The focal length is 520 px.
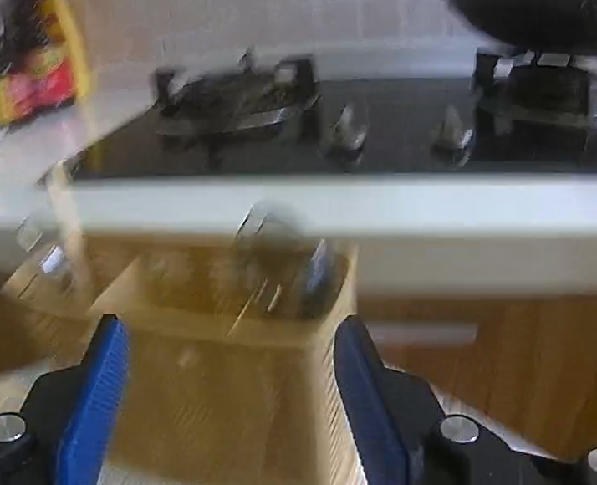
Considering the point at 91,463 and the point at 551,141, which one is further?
the point at 551,141

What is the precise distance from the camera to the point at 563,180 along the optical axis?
38.9 centimetres

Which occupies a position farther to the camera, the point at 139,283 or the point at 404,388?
the point at 139,283

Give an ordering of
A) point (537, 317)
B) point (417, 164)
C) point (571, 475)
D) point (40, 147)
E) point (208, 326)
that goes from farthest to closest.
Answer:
1. point (40, 147)
2. point (417, 164)
3. point (537, 317)
4. point (208, 326)
5. point (571, 475)

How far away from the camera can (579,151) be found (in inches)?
17.09

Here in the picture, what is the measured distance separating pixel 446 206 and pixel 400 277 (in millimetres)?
63

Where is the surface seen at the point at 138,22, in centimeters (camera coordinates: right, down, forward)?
(-30.1, -42.3, 88.8)

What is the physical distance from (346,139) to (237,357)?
0.956 feet

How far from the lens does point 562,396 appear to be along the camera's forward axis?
41.7cm

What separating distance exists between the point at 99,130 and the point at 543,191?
22.34 inches

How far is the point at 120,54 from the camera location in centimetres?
92.6

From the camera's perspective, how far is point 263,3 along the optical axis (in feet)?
2.75

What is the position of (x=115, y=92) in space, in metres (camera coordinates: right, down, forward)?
(-0.352, -0.291, 0.924)

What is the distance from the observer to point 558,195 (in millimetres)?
368

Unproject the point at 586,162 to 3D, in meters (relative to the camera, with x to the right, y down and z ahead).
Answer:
(0.264, -0.066, 0.410)

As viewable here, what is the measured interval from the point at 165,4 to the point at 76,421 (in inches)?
36.92

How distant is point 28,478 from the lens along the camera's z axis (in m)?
0.07

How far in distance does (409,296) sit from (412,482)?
0.995ft

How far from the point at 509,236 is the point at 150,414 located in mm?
253

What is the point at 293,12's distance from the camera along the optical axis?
0.84m

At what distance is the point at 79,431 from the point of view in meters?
0.08

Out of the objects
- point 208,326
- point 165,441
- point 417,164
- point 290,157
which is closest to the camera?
point 208,326
